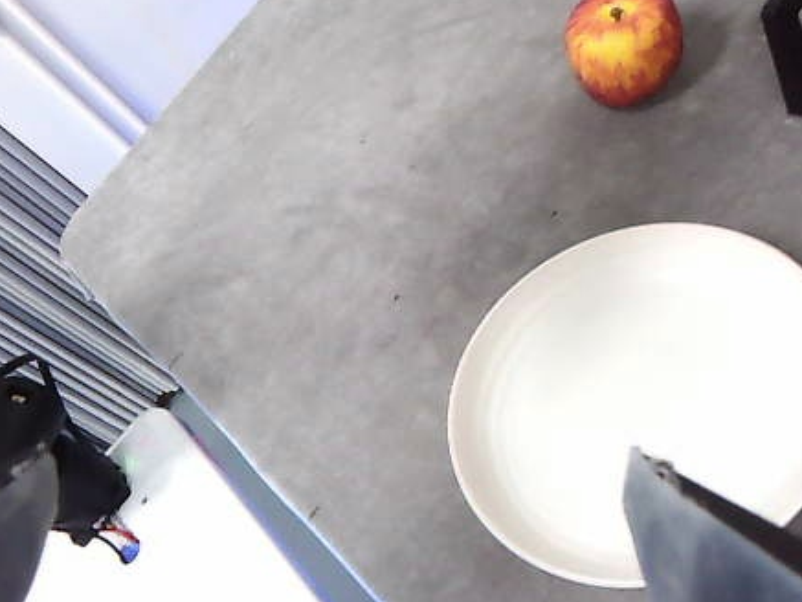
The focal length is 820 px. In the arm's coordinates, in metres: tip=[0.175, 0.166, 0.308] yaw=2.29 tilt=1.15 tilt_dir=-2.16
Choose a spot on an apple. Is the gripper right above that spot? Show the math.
Apple: pixel (624, 32)
Where the gripper would land: below the picture
Gap right in the picture ~ 0.064 m
Gap up in the picture ~ 0.387 m
Picture right, in the arm's axes = (cos(yaw), sin(yaw)) = (cos(2.29), sin(2.29)) = (-0.659, 0.752)
Picture up, in the arm's axes = (-sin(yaw), cos(yaw)) = (-0.752, -0.659)
Move = gap right * picture right + gap up * picture up = 0.064 * (-0.659, 0.752) + 0.387 * (-0.752, -0.659) = (-0.333, -0.207) m
Goal = tip + move = (0.175, 0.166) + (-0.333, -0.207) = (-0.158, -0.041) m
Distance to move = sqrt((-0.333)**2 + (-0.207)**2) = 0.392 m
Lined up (within 0.02 m)? 0.392 >= 0.02, so no
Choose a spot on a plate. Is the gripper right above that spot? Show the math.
Plate: pixel (678, 340)
Where the gripper would land: below the picture
Gap right in the picture ~ 0.036 m
Gap up in the picture ~ 0.208 m
Picture right, in the arm's axes = (cos(yaw), sin(yaw)) = (cos(2.29), sin(2.29)) = (-0.659, 0.752)
Picture up, in the arm's axes = (-sin(yaw), cos(yaw)) = (-0.752, -0.659)
Move = gap right * picture right + gap up * picture up = 0.036 * (-0.659, 0.752) + 0.208 * (-0.752, -0.659) = (-0.180, -0.110) m
Goal = tip + move = (0.175, 0.166) + (-0.180, -0.110) = (-0.005, 0.056) m
Distance to move = sqrt((-0.180)**2 + (-0.110)**2) = 0.211 m
Lined up (within 0.02 m)? 0.211 >= 0.02, so no
